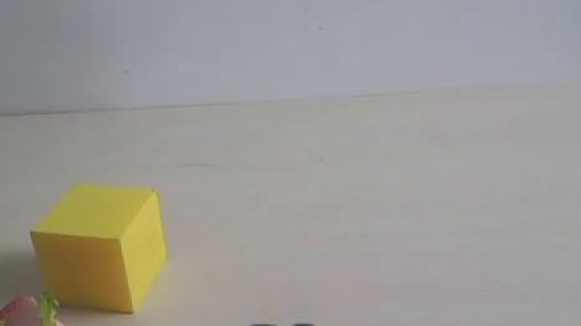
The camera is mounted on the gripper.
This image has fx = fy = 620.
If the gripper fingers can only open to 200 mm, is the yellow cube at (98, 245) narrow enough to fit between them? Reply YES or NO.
YES
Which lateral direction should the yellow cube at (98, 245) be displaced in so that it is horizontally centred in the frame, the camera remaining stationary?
Right
